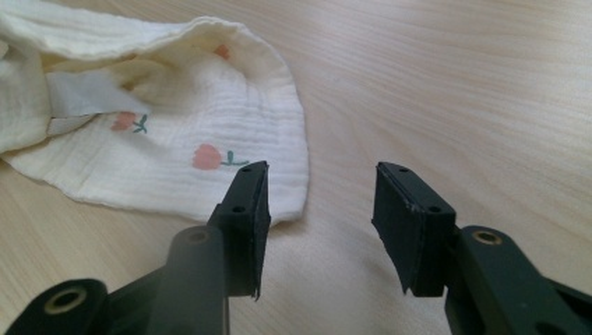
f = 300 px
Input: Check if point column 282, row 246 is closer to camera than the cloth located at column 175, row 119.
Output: yes
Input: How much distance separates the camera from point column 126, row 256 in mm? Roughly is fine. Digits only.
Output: 141
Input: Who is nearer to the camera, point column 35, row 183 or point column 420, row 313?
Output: point column 420, row 313
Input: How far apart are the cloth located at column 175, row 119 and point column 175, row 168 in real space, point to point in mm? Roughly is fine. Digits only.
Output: 39
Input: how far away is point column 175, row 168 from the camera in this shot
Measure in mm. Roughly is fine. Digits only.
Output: 164
